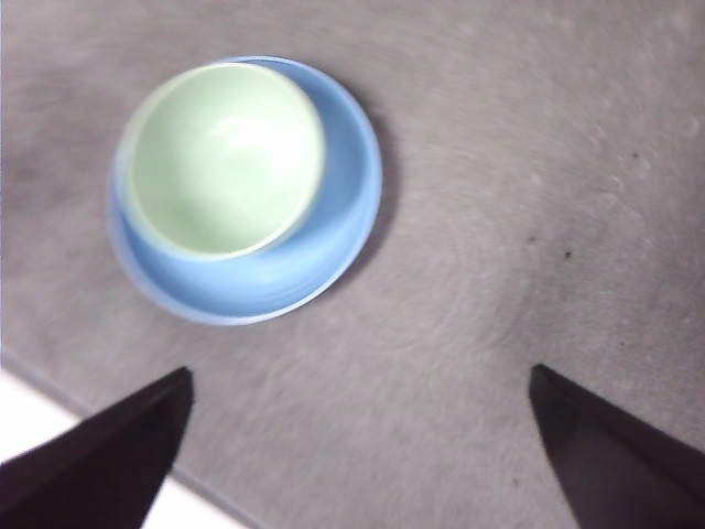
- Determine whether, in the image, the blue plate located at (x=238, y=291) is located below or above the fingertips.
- Above.
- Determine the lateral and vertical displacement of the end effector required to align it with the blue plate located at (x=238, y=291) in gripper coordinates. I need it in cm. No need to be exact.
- 9 cm to the left and 7 cm down.
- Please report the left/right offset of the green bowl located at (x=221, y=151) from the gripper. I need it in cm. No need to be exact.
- 10 cm to the left.
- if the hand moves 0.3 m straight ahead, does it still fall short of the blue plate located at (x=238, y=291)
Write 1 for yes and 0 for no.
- 0
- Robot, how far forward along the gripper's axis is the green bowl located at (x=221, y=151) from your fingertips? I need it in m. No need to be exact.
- 0.27 m.
